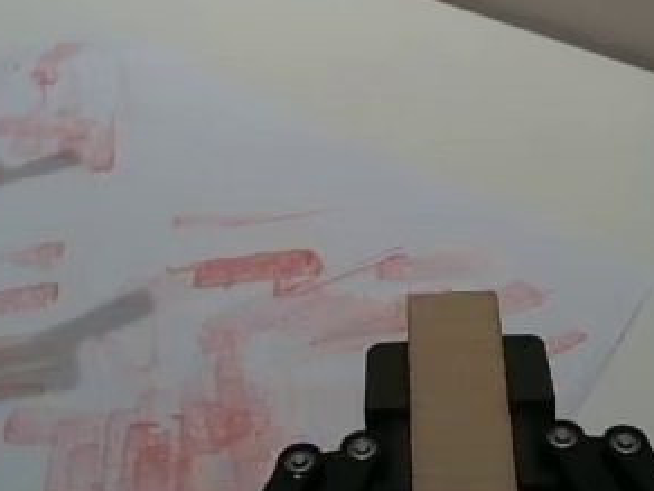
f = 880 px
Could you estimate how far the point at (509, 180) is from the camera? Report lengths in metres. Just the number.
0.317
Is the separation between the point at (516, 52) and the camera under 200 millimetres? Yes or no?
No.
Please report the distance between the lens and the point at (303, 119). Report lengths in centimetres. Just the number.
34.8
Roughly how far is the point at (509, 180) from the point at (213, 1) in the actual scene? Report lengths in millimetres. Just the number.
181
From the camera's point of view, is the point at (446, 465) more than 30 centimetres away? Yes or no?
No.
